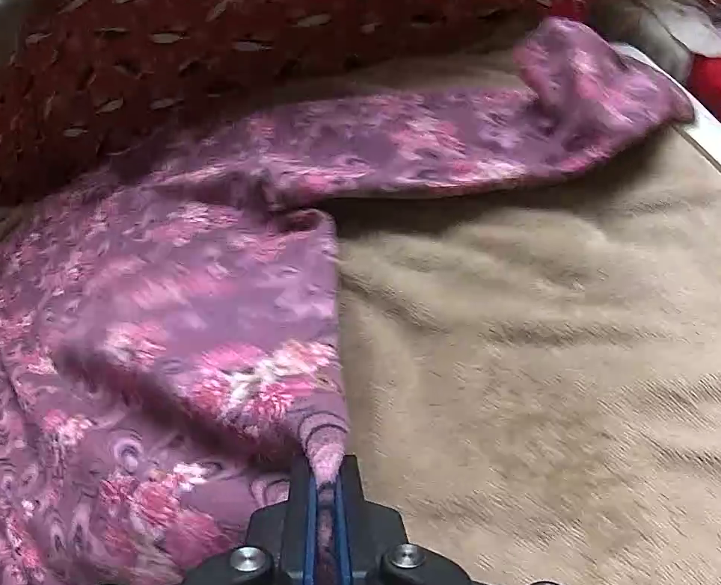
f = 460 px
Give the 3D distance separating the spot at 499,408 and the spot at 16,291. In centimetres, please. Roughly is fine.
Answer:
47 centimetres
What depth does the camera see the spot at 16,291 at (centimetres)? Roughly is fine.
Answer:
39 centimetres
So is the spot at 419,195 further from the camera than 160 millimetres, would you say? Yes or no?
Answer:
yes
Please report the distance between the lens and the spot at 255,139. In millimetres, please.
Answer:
386 millimetres
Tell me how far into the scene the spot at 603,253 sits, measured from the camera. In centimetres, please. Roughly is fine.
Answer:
23 centimetres
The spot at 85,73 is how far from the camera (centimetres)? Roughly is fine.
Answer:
51 centimetres
